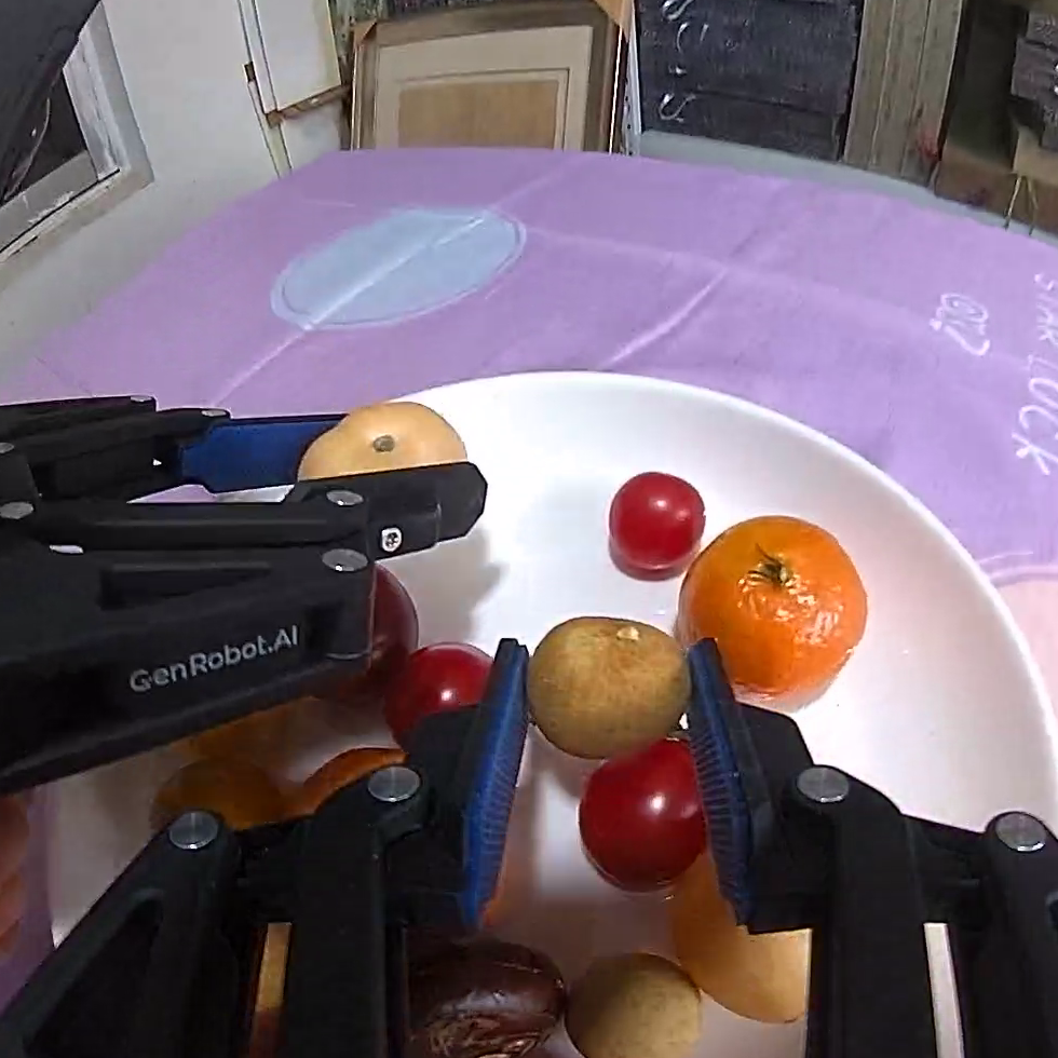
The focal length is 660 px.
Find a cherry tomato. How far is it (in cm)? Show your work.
Location: (655, 523)
Endpoints: (607, 526), (705, 526)
Span in pixels = 705 - 607 = 98 px
True span ≈ 2.8 cm
Depth = focal length × true span / span in pixels = 660 × 2.8 / 98 = 18.9 cm
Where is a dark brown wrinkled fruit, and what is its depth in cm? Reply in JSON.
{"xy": [486, 1006], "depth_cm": 8.8}
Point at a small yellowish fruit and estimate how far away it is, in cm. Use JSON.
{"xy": [610, 688], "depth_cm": 10.7}
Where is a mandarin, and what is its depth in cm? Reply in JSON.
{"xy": [774, 601], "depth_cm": 14.4}
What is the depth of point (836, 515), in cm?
18.0
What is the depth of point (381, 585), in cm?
16.1
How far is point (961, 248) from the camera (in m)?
0.349
